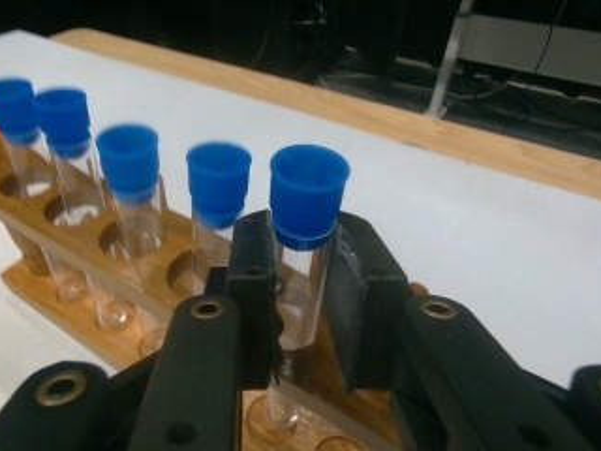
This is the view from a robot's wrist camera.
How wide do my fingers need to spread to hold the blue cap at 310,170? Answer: approx. 0.012 meters
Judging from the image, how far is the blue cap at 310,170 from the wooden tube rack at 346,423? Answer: approx. 0.051 meters
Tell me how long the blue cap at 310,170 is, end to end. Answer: approx. 0.019 meters
